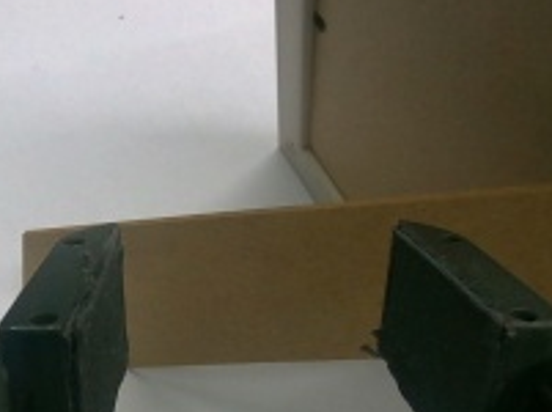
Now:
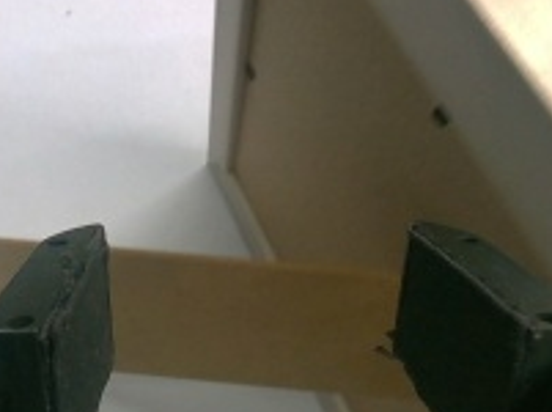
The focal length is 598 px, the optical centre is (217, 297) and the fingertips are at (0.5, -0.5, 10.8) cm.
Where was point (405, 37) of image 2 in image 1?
out of view
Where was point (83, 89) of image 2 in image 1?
[143, 87]
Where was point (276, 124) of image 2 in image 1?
[357, 74]
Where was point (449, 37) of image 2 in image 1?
out of view
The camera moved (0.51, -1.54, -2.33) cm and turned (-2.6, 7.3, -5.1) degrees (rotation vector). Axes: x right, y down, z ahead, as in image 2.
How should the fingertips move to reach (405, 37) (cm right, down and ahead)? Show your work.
In image 1: out of view, so can't triangulate
Estimated depth: about 12.7 cm
Right of the camera = (x - centre x) * depth / focal length = (405 - 217) * 12.7 / 598 = 4.0 cm
Down from the camera = (y - centre y) * depth / focal length = (37 - 297) * 12.7 / 598 = -5.5 cm
From the fingertips = (right, down, depth) - fingertips = (4.0, -5.5, 12.7) - (0.5, -0.5, 10.8) = (3.5, -5.0, 1.9) cm
Between the fingers? no
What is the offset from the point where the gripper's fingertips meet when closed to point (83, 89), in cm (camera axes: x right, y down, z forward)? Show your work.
In image 1: (143, 87)
Lens distortion: small
Without the rotation = (143, 87) rotated by (2.6, -7.3, 5.1) degrees = (83, 41)
Disparity in y = 41 - 89 = -48 px
Pixels from centre = 41 - 297 = -256 px
Depth = (focal length * move down - pixels from centre * move ahead) / disparity = (598 * (-1.54) - (-256) * (-2.33)) / (-48) = (-920.92 - 596.48) / (-48) = -1517.4 / (-48) = 31.6 cm
Right of the camera = (x - centre x) * depth / focal length = (83 - 217) * 31.6 / 598 = -7.1 cm
Down from the camera = (y - centre y) * depth / focal length = (89 - 297) * 31.6 / 598 = -11.0 cm
From the fingertips = (right, down, depth) - fingertips = (-7.1, -11.0, 31.6) - (0.5, -0.5, 10.8) = (-7.6, -10.5, 20.8) cm
Between the fingers? no
